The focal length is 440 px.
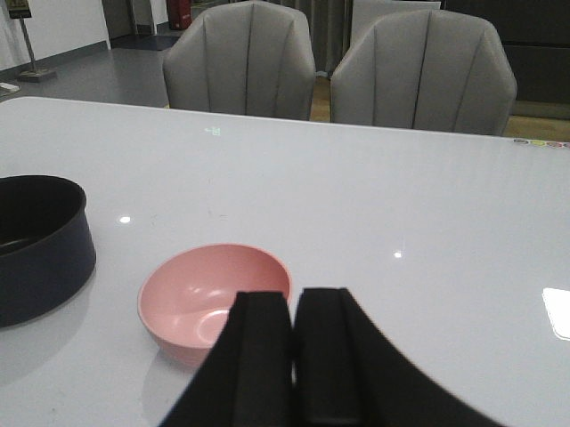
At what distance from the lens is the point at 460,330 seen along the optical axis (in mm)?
426

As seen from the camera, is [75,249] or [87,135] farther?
[87,135]

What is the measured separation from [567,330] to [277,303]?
17.12 inches

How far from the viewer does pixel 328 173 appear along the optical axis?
710mm

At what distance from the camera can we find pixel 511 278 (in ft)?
1.613

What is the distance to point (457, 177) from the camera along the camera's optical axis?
2.289 feet

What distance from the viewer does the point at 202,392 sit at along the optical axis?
0.249ft

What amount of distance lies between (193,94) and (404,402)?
140.8 cm

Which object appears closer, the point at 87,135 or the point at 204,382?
the point at 204,382

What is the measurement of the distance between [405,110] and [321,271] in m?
0.906

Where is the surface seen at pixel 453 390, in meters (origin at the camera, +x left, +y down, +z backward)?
(-0.143, 0.157, -0.369)

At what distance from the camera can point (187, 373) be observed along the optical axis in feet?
1.262

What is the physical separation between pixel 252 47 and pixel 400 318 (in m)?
1.132

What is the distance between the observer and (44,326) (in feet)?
1.416

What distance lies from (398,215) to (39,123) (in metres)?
0.755

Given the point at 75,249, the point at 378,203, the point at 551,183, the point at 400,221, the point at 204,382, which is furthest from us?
the point at 551,183

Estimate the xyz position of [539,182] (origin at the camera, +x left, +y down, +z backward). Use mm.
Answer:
(-394, -31, -678)

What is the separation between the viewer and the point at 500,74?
43.29 inches

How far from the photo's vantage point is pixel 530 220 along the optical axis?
1.944 feet

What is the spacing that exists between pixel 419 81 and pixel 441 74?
6.3 cm

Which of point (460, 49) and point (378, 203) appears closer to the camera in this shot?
point (378, 203)

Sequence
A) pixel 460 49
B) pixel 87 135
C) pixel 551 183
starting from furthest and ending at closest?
pixel 460 49 → pixel 87 135 → pixel 551 183

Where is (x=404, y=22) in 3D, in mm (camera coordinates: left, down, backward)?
(-339, -501, -1225)
